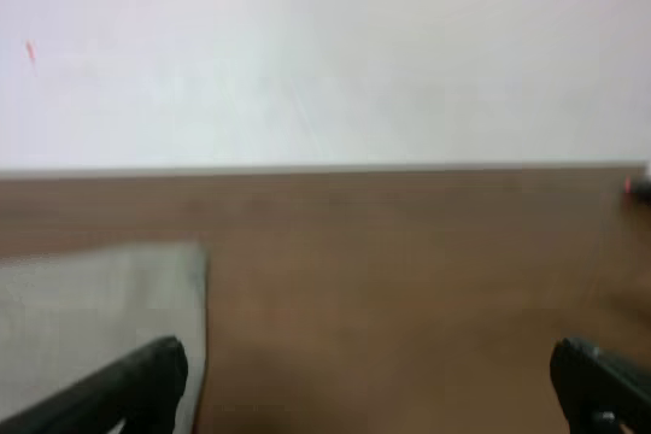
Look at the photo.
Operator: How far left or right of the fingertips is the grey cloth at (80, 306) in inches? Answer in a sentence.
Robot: The lateral offset of the grey cloth at (80, 306) from the gripper fingertips is 10.3 in to the left.
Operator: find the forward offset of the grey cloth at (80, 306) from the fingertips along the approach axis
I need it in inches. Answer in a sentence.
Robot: The grey cloth at (80, 306) lies ahead of the gripper tips, along the gripper axis, by 8.1 in.
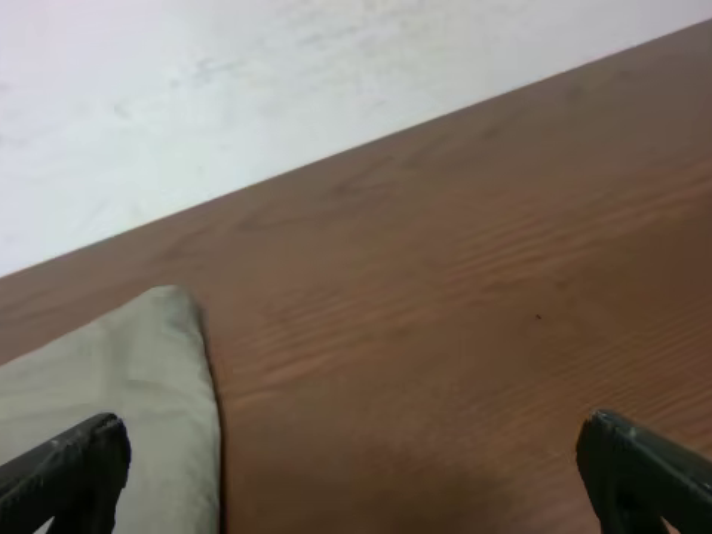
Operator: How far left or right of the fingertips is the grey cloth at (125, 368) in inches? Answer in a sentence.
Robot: The lateral offset of the grey cloth from the gripper fingertips is 6.3 in to the left.
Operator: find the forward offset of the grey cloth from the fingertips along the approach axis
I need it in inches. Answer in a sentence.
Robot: The grey cloth lies ahead of the gripper tips, along the gripper axis, by 7.9 in.
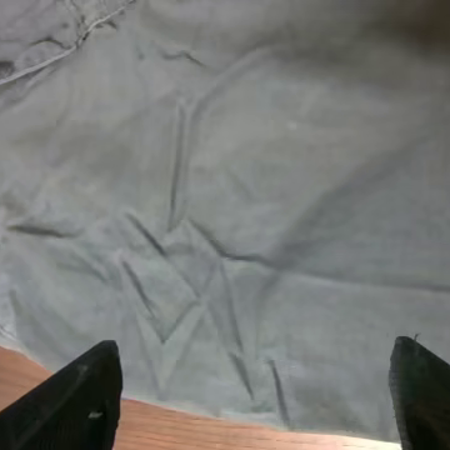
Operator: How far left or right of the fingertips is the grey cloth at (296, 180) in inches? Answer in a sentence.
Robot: The lateral offset of the grey cloth at (296, 180) from the gripper fingertips is 0.8 in to the right.
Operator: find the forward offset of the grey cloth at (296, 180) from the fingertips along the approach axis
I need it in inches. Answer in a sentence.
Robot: The grey cloth at (296, 180) lies ahead of the gripper tips, along the gripper axis, by 4.9 in.
